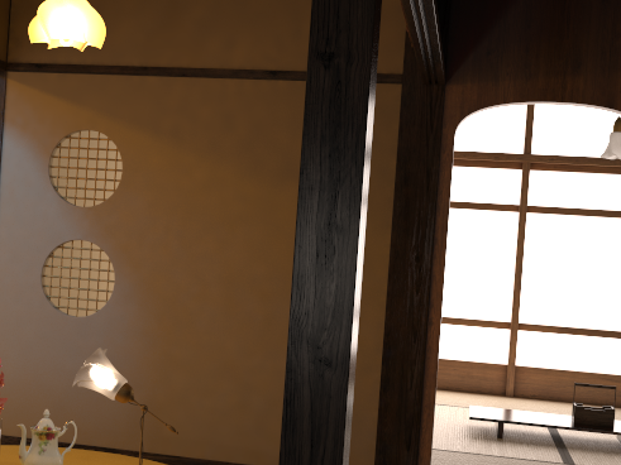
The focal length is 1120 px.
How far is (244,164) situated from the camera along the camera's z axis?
230 inches

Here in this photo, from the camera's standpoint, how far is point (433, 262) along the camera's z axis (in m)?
5.71

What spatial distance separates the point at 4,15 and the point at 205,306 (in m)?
1.93

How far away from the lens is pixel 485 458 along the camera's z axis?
6653 millimetres

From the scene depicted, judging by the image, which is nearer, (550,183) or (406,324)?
(406,324)

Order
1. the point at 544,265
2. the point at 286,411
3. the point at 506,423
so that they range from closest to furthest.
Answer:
the point at 286,411 < the point at 506,423 < the point at 544,265

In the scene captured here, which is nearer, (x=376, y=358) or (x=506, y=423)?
(x=376, y=358)

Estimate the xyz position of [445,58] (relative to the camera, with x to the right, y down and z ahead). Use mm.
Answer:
(663, -863, 5713)

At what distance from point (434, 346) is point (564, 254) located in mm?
8586

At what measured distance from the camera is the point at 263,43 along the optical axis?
5851mm

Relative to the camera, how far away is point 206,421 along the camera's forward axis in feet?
19.2

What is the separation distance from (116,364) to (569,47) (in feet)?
9.18

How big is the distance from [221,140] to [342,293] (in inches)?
161

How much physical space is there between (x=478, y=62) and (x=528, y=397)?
15.6 ft

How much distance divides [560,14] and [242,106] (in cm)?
162

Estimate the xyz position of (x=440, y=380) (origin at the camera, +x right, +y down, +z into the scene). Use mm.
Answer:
(1113, 1287, 9870)

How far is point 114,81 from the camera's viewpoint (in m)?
5.96

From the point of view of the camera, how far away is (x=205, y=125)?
588 cm

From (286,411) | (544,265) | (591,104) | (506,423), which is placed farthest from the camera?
(544,265)

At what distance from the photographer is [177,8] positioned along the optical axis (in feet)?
19.4

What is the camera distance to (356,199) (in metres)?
1.85

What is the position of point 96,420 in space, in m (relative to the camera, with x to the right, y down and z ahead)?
(-1.15, 1.01, 5.92)

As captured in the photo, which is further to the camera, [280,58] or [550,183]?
[550,183]
